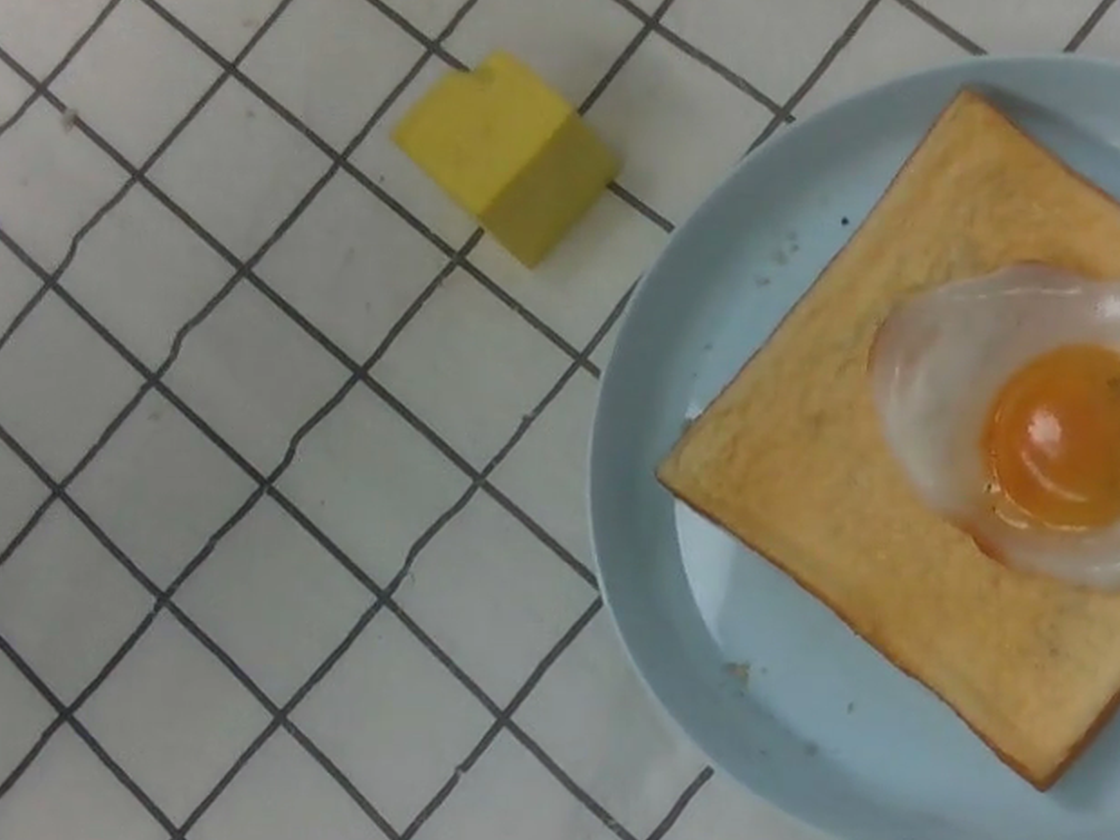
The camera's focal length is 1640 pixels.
Prompt: I'm trying to figure out which is smaller in real life, the yellow block near <494, 134> or the blue plate near <784, 696>. Which is it?
Response: The yellow block.

Prompt: Given that the blue plate near <784, 696> won't move, must the yellow block near <494, 134> go left or right to reach it?
Response: Right.

Prompt: in the photo, does the yellow block near <494, 134> have to go down or up to get to the blue plate near <784, 696>?
Response: Down.

